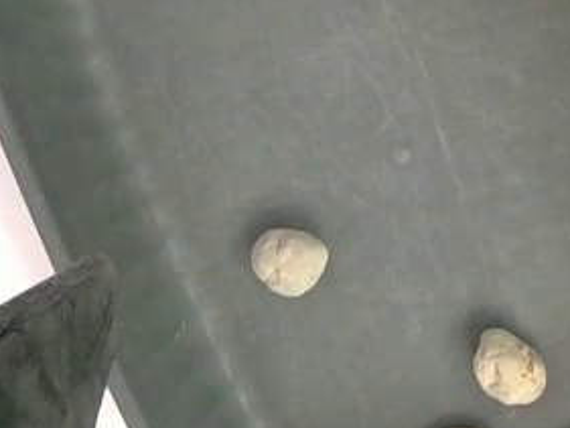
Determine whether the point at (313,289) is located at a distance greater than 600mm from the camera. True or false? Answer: False
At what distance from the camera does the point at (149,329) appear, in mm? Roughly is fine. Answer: Approximately 333mm
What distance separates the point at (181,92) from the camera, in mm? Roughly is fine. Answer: Approximately 346mm
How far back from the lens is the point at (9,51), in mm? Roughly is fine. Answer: Approximately 311mm
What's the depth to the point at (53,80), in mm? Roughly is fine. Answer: Approximately 329mm
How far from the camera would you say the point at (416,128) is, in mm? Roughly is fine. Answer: Approximately 324mm
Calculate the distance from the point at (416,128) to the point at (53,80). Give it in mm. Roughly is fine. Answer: Approximately 150mm
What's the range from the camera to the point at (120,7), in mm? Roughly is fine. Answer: Approximately 345mm
